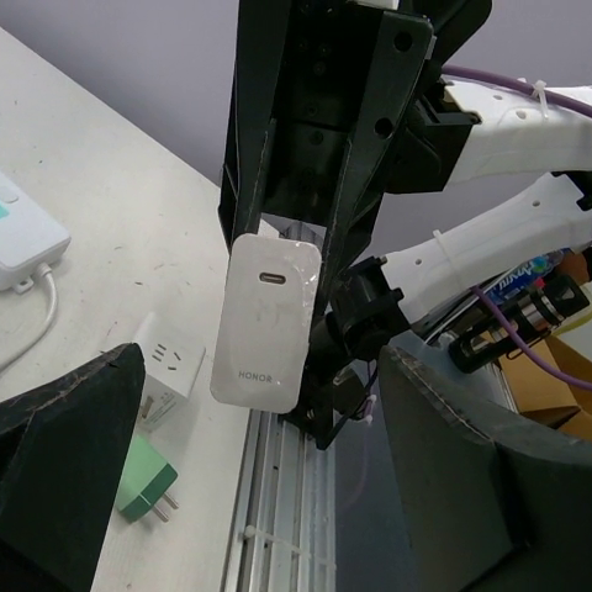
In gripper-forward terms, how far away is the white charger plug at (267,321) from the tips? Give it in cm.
1.2

